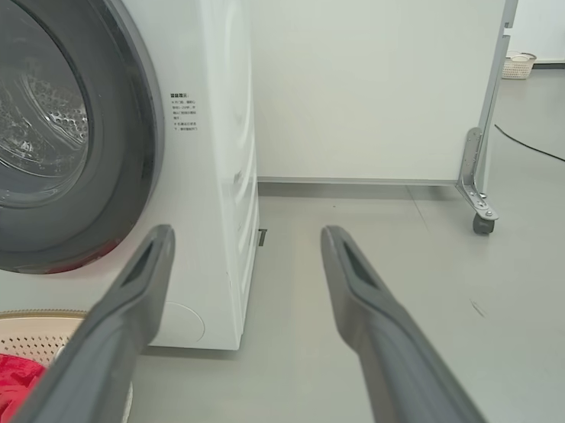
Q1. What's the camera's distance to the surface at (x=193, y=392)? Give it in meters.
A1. 0.600m.

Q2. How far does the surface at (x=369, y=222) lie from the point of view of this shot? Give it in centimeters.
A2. 108.2cm.

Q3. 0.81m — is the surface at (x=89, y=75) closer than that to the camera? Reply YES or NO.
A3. YES.

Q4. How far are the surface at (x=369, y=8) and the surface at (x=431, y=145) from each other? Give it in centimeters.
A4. 38.6cm.

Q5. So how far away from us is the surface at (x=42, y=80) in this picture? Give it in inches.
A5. 17.4in.

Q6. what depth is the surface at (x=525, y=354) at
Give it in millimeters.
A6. 668mm.

